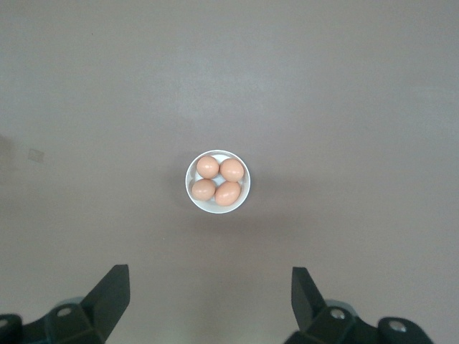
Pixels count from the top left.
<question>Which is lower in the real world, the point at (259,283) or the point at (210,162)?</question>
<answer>The point at (259,283) is lower.</answer>
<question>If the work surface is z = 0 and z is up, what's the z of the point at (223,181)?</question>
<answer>Its height is 2 cm.</answer>
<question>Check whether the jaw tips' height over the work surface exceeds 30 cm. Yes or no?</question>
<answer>yes</answer>
